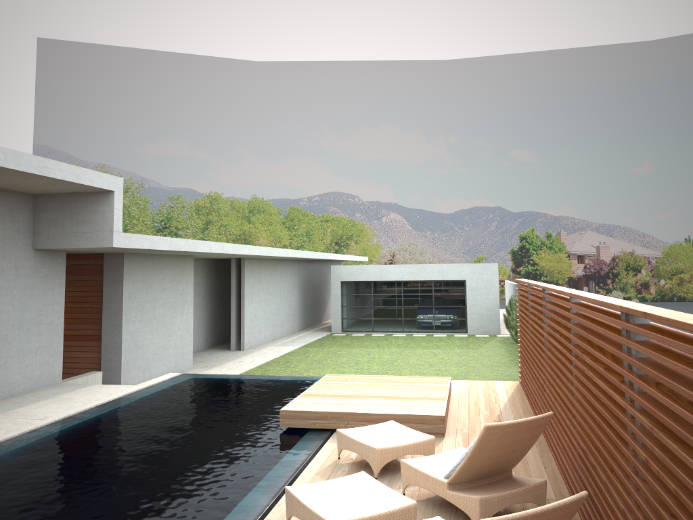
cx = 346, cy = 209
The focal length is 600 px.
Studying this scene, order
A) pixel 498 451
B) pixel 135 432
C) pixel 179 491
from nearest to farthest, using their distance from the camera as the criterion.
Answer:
1. pixel 498 451
2. pixel 179 491
3. pixel 135 432

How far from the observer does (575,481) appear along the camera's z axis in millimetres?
4892

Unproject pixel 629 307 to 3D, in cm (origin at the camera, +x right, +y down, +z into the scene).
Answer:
(146, 50, 308)

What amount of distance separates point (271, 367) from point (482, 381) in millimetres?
7218

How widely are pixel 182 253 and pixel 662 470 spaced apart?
40.6 ft

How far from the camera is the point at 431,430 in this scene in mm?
6951

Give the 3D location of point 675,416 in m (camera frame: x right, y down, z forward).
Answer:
(1.40, 0.88, 2.54)

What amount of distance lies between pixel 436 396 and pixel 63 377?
8.94 m

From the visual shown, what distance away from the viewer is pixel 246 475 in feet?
18.8

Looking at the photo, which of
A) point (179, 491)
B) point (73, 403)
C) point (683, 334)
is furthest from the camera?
point (73, 403)

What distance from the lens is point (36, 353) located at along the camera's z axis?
1003 centimetres

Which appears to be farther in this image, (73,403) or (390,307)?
(390,307)

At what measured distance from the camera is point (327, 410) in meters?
7.26

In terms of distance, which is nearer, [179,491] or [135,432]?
[179,491]

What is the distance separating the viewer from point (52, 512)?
4.90 m

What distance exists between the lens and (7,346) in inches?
370

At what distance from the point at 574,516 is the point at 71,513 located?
4038mm

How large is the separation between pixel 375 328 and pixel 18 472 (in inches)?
761

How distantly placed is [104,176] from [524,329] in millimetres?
7077

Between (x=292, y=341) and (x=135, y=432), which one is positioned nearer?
(x=135, y=432)

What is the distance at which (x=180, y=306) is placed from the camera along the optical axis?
1506 cm

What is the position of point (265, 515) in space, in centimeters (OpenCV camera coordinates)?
(-66, 249, 488)

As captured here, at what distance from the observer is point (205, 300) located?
1992 cm
